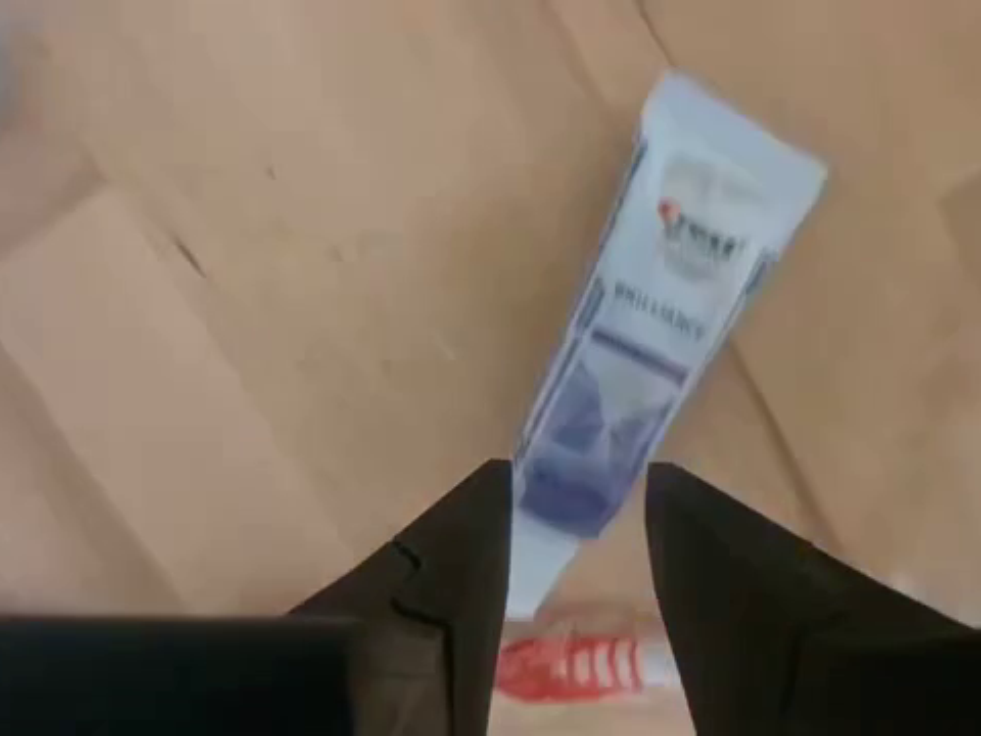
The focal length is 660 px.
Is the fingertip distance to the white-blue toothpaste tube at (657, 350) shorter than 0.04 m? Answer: yes
